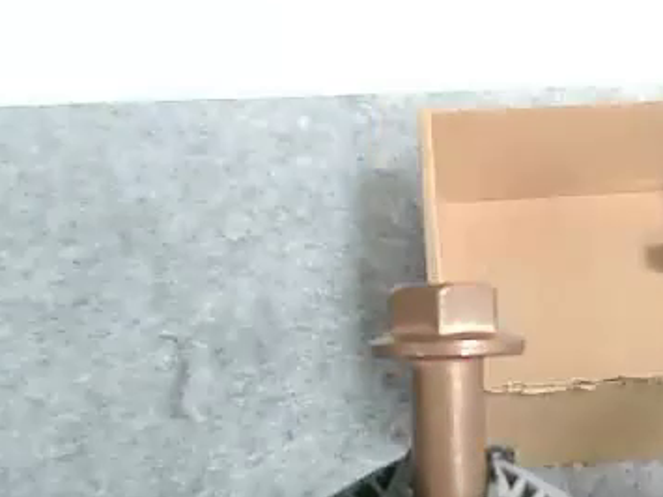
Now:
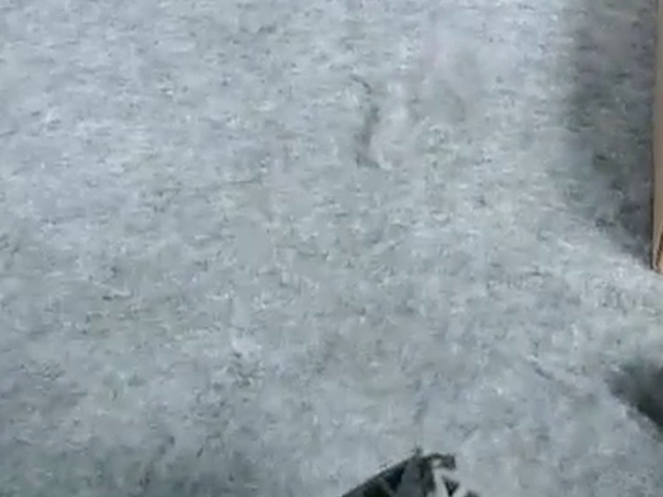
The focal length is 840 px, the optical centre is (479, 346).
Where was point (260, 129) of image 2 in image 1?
[80, 401]
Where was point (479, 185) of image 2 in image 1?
[285, 421]
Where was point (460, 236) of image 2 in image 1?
[272, 472]
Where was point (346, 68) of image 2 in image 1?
[156, 328]
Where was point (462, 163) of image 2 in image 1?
[268, 402]
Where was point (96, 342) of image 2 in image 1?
out of view
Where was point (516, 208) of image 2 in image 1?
[320, 436]
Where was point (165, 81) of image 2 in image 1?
out of view
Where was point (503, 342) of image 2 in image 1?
out of view
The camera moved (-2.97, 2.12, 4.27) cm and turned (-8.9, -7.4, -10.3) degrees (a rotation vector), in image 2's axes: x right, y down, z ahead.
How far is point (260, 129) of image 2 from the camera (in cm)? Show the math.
Same point in image 1: (80, 401)
Lens distortion: small
Without the rotation = (80, 401) rotated by (8.9, 7.4, 10.3) degrees = (211, 211)
Disparity in y = 211 − 129 = 82 px
Pixels from centre = 211 − 346 = -135 px
Depth = (focal length × move down − pixels from centre × move ahead) ÷ disparity = (840 × 2.12 − (-135) × 4.27) ÷ 82 = (1780.8 − (-576.45)) ÷ 82 = 2357.25 ÷ 82 = 28.7 cm
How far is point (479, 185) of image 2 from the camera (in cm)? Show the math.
Same point in image 1: (285, 421)
Lens distortion: small
Without the rotation = (285, 421) rotated by (8.9, 7.4, 10.3) degrees = (398, 265)
Disparity in x = 398 − 479 = -81 px
Pixels from centre = 398 − 479 = -81 px
Depth = (focal length × move right − pixels from centre × move ahead) ÷ disparity = (840 × (-2.97) − (-81) × 4.27) ÷ (-81) = (-2494.8 − (-345.87)) ÷ (-81) = -2148.93 ÷ (-81) = 26.5 cm
